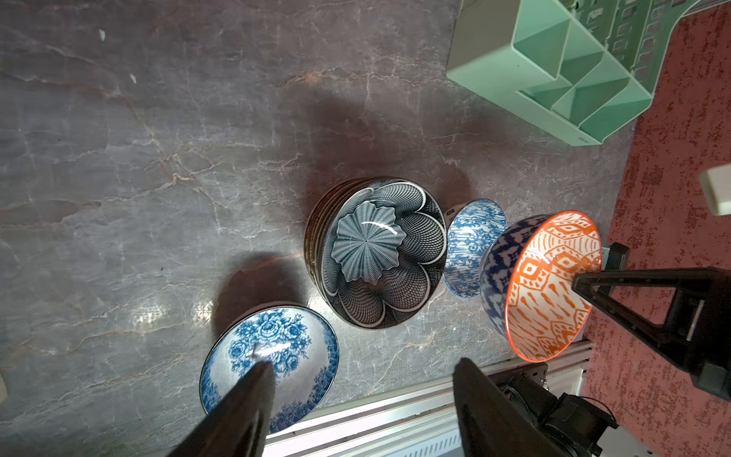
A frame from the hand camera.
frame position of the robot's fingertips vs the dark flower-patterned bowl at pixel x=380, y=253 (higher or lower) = lower
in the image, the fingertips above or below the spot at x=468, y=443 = above
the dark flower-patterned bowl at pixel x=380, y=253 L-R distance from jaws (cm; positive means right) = 1.8
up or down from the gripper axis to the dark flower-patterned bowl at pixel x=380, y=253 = down
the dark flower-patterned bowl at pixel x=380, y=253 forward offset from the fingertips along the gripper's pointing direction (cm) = 14.8
